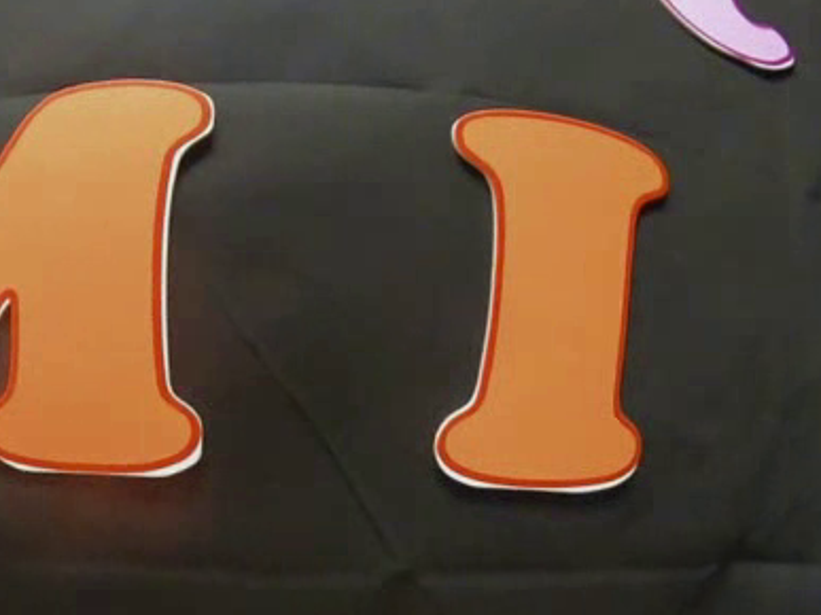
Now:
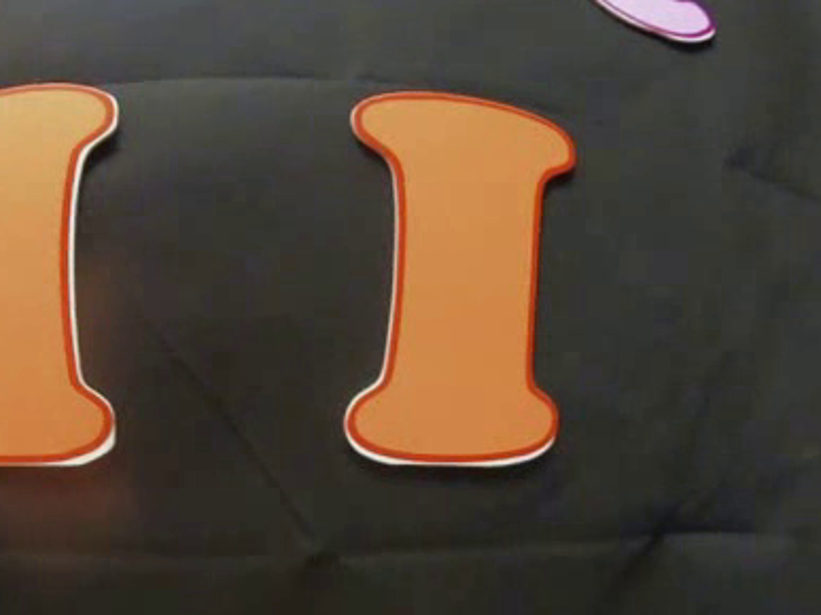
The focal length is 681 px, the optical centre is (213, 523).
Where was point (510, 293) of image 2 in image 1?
[601, 317]
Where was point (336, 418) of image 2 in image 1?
[426, 438]
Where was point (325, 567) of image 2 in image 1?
[405, 587]
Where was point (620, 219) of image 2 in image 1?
[707, 246]
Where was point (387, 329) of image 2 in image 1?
[482, 350]
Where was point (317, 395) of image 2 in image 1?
[408, 414]
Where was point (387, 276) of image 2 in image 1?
[483, 295]
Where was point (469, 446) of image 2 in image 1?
[556, 471]
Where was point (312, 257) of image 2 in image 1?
[410, 273]
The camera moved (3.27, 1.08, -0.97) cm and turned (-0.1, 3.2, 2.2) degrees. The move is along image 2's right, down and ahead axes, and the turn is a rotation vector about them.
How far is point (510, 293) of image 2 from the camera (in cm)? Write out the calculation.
Match in image 1: (601, 317)
Lens distortion: too large to triangulate
Estimated depth: about 43.1 cm
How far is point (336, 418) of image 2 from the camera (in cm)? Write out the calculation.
Match in image 1: (426, 438)
Lens distortion: too large to triangulate
Estimated depth: about 46.3 cm
